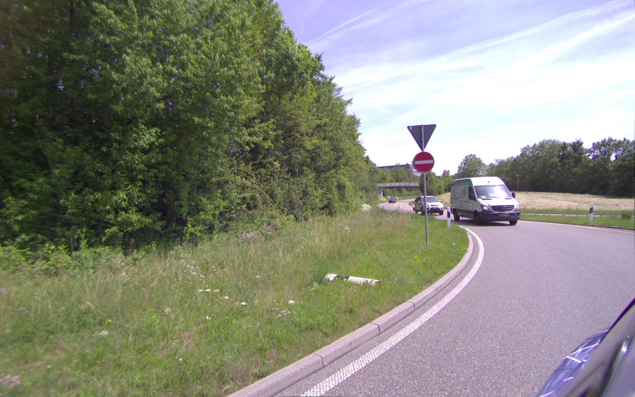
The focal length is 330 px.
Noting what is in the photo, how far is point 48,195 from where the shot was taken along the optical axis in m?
7.90

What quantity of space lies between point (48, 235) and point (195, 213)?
146 inches

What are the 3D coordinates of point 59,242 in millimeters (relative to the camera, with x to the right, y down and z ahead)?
(-6046, 1091, 7822)

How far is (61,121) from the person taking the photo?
8710 millimetres

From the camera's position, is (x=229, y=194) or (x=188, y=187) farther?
(x=229, y=194)

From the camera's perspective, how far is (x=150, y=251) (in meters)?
8.84

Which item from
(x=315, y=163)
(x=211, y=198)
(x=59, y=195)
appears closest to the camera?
(x=59, y=195)

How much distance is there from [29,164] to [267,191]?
31.8ft

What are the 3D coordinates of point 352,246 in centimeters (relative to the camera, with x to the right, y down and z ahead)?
(101, 130, 851)

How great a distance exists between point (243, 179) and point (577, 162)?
79.2 m

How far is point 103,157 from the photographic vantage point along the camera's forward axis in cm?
887

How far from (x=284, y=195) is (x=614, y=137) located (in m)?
72.1

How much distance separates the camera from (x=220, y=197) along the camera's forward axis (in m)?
12.3

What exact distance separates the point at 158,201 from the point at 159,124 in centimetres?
225

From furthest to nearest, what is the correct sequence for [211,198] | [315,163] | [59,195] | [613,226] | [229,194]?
[315,163] > [613,226] > [229,194] > [211,198] > [59,195]

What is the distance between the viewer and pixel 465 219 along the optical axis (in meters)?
21.5

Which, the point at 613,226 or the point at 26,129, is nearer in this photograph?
the point at 26,129

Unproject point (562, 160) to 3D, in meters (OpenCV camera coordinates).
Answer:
(54.66, -7.21, 71.91)

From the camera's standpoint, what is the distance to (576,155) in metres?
66.4

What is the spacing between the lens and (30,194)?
775 cm

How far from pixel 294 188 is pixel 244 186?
447 cm

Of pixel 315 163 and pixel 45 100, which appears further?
pixel 315 163

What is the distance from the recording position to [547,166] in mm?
72420
